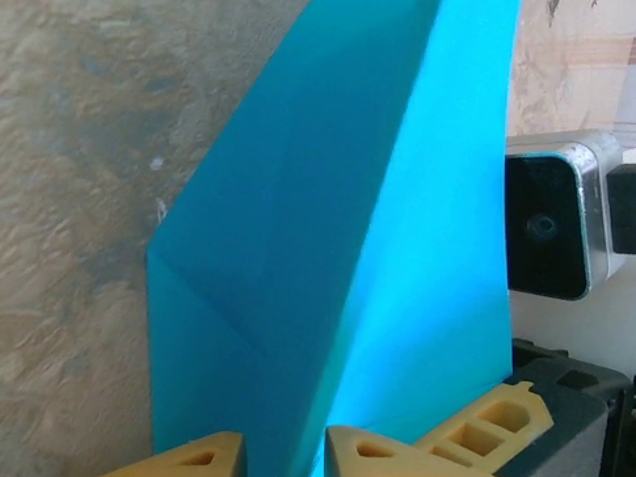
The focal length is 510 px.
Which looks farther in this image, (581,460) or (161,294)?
(581,460)

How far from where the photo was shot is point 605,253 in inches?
5.51

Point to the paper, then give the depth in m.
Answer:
(361, 215), 0.088 m

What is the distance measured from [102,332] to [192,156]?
0.107 ft

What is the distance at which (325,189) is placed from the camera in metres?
0.089

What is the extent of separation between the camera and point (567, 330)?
161 mm

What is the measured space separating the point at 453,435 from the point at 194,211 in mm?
81

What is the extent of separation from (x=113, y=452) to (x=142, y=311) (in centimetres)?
2.5

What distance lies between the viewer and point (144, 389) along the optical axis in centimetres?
8.7

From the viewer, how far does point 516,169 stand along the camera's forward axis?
14.2 centimetres

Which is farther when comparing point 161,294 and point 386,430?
point 386,430

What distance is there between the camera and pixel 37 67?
63 mm

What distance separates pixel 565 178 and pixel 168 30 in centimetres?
10.2

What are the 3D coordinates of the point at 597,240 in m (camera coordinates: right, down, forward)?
(0.072, 0.001, 0.137)

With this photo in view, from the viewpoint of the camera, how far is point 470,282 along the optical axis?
123 millimetres

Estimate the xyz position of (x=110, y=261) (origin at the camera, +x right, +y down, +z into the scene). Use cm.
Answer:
(-3.2, 0.4, 7.7)

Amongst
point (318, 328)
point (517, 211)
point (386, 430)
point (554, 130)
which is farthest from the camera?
point (554, 130)

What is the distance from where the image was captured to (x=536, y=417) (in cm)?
12.1
